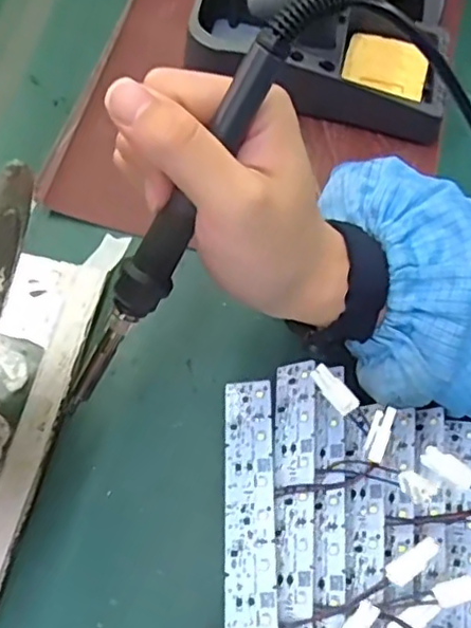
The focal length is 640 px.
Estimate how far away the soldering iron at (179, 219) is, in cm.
25.4
